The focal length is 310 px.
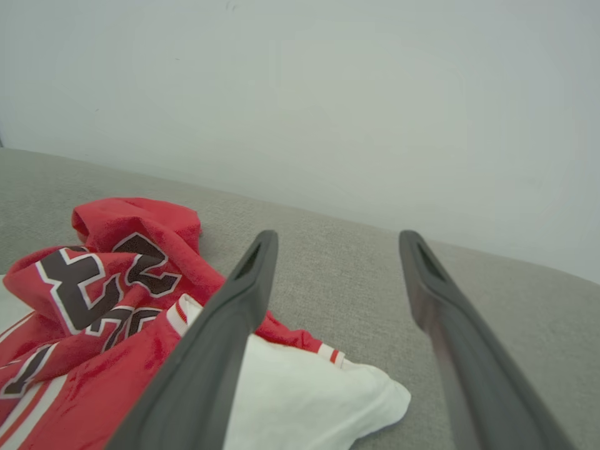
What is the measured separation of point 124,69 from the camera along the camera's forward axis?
2.003 feet

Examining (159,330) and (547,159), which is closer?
(159,330)

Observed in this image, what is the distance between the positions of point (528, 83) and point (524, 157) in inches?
4.42

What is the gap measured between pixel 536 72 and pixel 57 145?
0.980m

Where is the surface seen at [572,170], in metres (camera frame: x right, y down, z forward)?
(0.437, -0.087, 0.436)

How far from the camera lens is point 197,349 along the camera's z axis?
0.069 m

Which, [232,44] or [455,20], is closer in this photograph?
[455,20]

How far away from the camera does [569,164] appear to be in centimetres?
43.4

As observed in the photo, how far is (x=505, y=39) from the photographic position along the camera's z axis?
1.295 ft

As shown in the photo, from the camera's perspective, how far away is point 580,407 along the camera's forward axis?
202mm

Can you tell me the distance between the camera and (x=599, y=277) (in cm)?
49.3

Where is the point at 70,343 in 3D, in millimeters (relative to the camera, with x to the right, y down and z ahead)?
(-132, 68, 186)

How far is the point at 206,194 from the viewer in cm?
45.4

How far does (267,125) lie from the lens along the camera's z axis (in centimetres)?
56.9

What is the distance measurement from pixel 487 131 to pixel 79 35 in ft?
2.519

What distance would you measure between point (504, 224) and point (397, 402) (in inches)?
17.84

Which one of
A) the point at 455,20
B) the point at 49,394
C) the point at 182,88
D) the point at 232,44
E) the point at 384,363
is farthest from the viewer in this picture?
the point at 182,88
